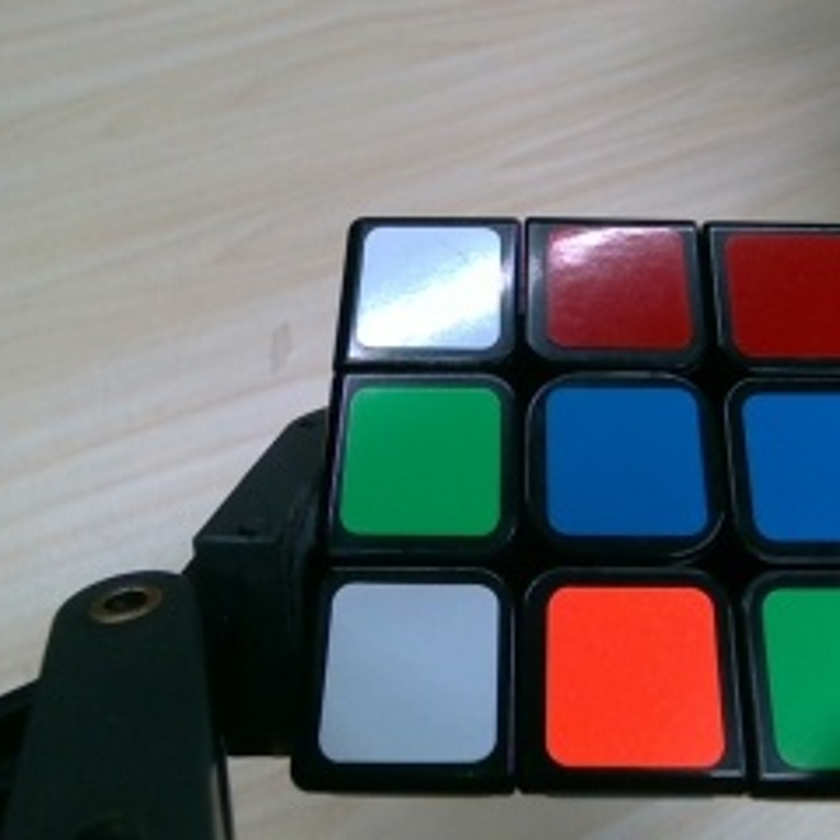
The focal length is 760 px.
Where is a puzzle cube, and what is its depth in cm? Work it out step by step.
Position in the image: (624, 502)
Endpoints: (631, 790), (640, 223)
Span in the image = sqrt((640 - 631)^2 + (790 - 223)^2) = 567 px
Real span ≈ 6.0 cm
Distance from the camera = focal length * real span / span in the image = 760 * 6.0 / 567 = 8.0 cm
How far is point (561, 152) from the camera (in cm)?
26.9
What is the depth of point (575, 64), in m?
0.292
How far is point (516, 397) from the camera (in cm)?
8.3
